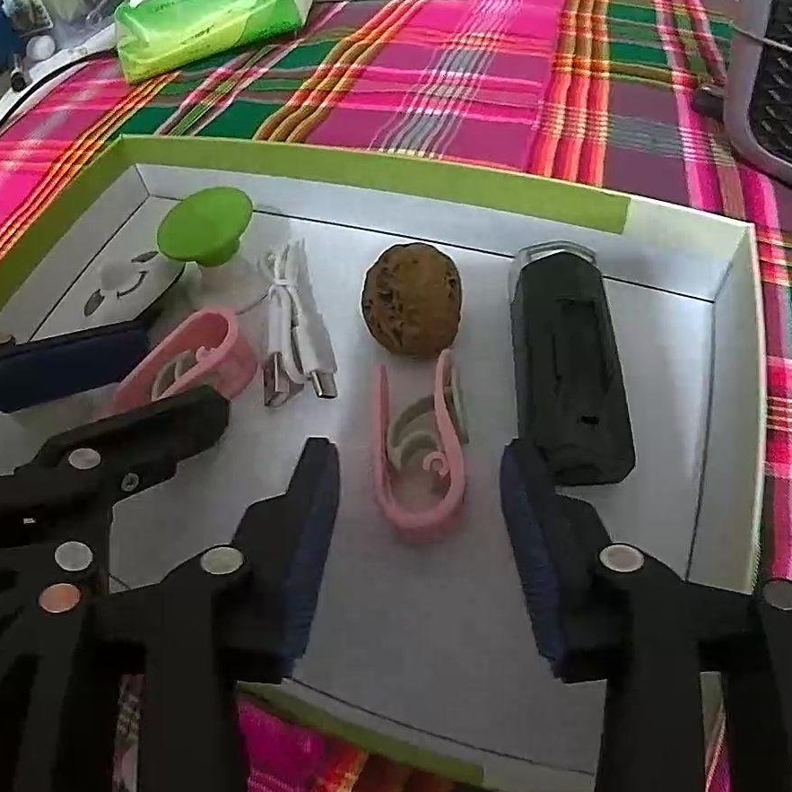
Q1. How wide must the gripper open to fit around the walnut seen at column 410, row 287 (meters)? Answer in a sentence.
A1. It measures about 0.028 m.

